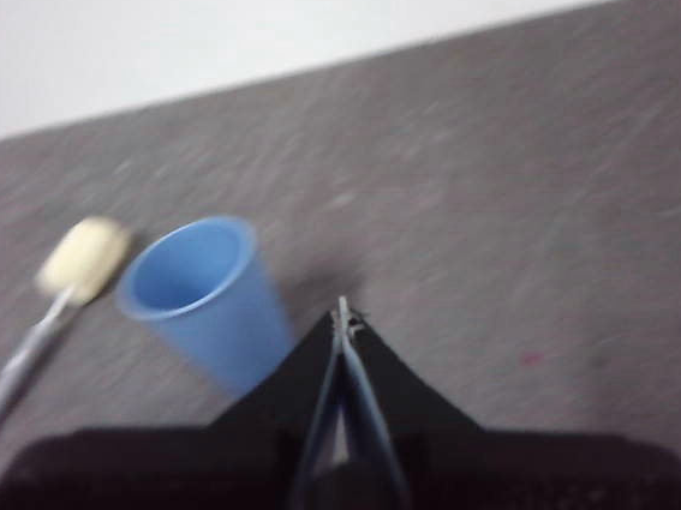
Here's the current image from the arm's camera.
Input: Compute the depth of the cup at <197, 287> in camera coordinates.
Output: 0.369 m
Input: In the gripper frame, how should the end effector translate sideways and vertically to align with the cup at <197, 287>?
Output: 0.098 m left, 0.104 m down
